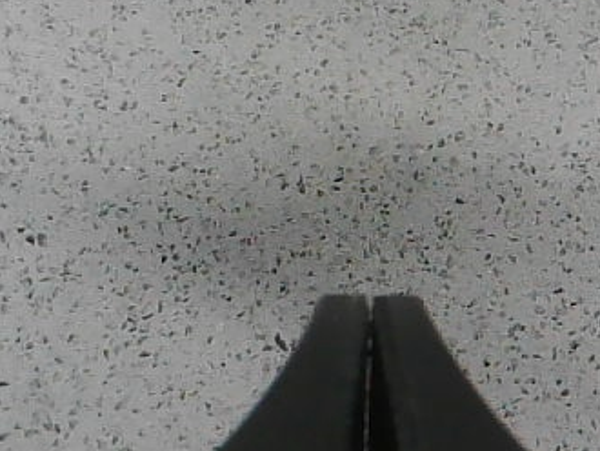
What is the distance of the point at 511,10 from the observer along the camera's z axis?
0.30 m

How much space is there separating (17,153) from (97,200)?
32 mm

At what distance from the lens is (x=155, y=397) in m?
0.28

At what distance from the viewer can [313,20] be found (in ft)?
1.01

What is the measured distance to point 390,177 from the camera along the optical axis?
0.953 feet

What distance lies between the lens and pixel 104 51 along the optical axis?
1.016 feet

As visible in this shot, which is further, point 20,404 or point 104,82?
point 104,82

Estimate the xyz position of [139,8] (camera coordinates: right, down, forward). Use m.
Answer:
(-0.056, -0.076, 0.314)

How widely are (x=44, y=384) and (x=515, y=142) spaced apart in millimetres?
164

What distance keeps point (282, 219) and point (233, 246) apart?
18mm

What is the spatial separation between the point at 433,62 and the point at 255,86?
0.06 metres

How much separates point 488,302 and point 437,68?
0.269 ft

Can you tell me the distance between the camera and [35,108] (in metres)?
0.30

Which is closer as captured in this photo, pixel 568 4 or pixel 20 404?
pixel 20 404

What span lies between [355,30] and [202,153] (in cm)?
6.8

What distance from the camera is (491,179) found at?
0.29m

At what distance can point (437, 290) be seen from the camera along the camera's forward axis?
27.9cm

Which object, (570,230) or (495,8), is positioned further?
(495,8)

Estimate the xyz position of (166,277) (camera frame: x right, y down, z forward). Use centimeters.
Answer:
(-4.1, 1.6, 28.6)

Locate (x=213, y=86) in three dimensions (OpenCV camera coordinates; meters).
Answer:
(-0.029, -0.047, 0.304)

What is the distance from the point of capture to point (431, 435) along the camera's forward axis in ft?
0.27
